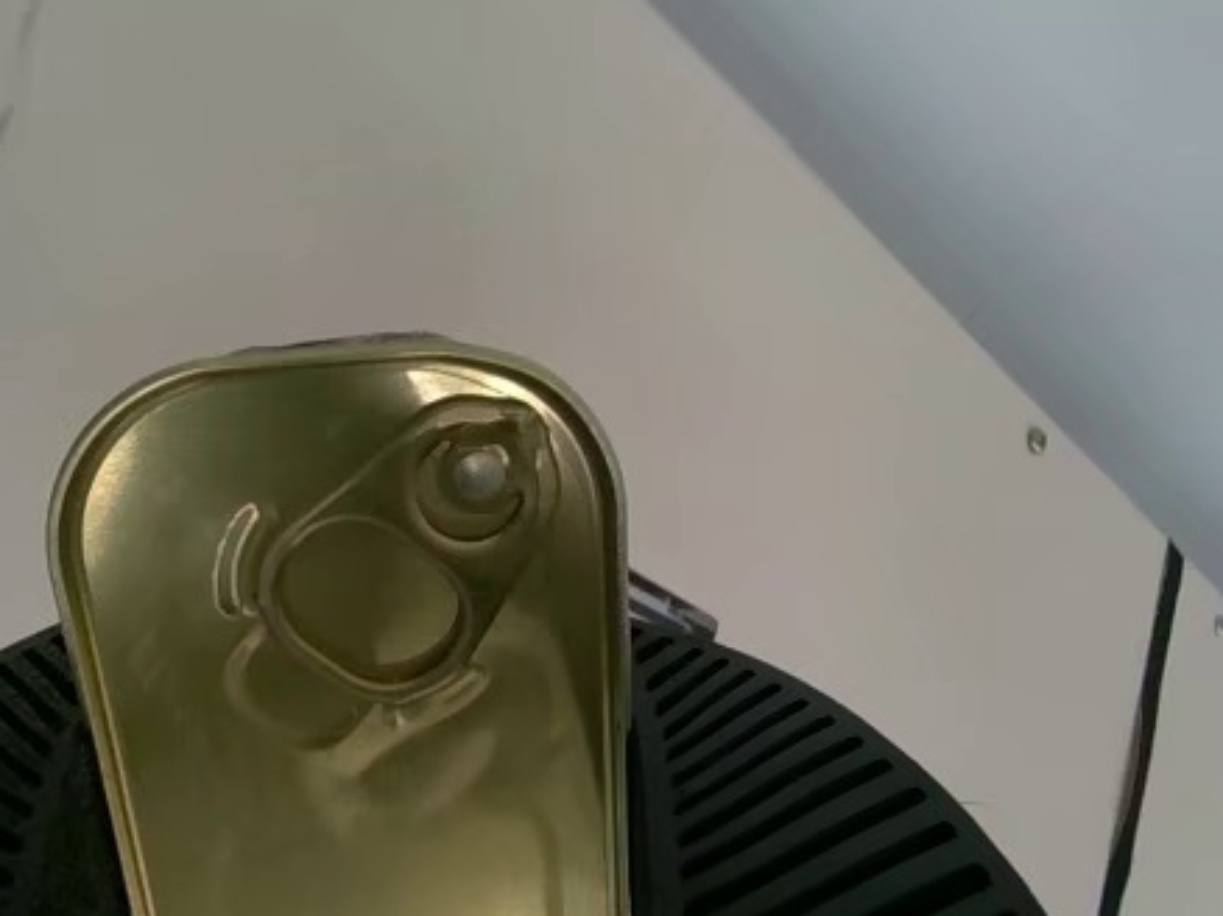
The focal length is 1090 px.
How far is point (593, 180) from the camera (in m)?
0.390
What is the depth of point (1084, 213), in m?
0.487
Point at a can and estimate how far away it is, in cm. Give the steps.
Location: (339, 573)
Opposite edges: (108, 790), (624, 732)
Span in the image = √((624 - 108)² + (790 - 732)²) = 519 px
Actual span ≈ 5.2 cm
Distance from the camera = focal length × actual span / span in the image = 1090 × 5.2 / 519 = 10.9 cm
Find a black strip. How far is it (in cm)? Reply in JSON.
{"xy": [1171, 565], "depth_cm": 65.7}
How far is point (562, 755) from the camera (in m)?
0.111
